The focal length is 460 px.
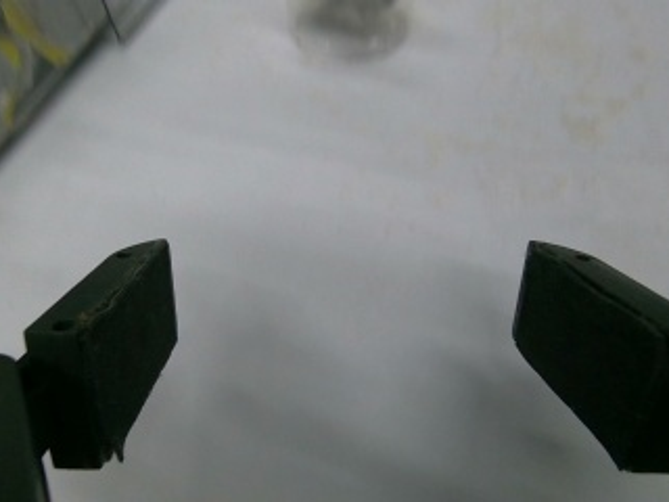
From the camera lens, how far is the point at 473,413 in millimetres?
112

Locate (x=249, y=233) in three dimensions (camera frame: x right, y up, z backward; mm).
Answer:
(-26, 5, -139)

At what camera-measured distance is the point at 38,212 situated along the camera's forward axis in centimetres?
14.3

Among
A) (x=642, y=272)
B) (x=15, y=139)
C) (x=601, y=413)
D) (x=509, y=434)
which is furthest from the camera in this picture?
(x=15, y=139)

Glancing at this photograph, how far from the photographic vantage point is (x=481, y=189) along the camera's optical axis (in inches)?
5.81

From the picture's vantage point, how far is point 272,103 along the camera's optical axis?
0.168 metres

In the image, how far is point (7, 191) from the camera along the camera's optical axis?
5.79 inches

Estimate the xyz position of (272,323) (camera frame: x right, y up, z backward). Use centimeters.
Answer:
(-1.7, -2.0, -12.4)

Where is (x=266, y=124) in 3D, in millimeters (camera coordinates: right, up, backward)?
(-25, 46, -163)

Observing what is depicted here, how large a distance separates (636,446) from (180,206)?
0.419 feet

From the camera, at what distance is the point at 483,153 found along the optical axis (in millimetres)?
156

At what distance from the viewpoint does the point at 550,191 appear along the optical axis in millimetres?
147

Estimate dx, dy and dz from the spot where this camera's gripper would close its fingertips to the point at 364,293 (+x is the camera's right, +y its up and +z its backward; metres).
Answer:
(0.007, -0.006, -0.016)

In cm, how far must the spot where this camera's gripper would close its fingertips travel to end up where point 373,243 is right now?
2.8

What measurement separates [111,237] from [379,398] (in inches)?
3.69

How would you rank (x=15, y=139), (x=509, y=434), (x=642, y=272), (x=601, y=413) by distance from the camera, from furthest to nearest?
(x=15, y=139)
(x=642, y=272)
(x=509, y=434)
(x=601, y=413)

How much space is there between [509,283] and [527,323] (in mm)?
39

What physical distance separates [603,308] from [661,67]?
0.151m

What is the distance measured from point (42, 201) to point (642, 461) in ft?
0.552

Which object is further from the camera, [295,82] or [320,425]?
[295,82]

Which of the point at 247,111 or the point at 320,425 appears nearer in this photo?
the point at 320,425

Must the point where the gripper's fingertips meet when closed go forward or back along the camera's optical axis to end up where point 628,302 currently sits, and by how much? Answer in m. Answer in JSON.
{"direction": "back", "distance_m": 0.041}

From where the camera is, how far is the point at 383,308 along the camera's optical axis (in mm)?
126

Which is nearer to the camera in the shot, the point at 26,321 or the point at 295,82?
the point at 26,321

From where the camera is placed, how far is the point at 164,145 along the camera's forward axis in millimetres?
158

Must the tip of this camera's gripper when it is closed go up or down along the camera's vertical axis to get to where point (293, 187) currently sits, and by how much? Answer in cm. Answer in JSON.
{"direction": "up", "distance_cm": 2.7}

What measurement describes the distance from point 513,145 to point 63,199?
152 mm
